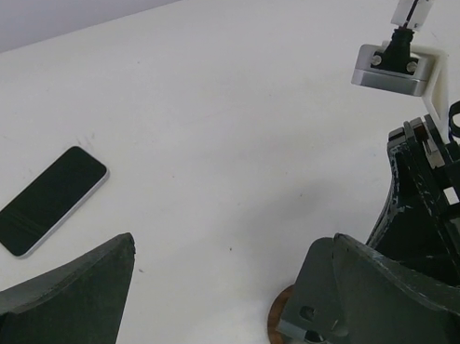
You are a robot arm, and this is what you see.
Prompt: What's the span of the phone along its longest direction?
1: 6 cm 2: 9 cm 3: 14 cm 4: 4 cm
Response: 3

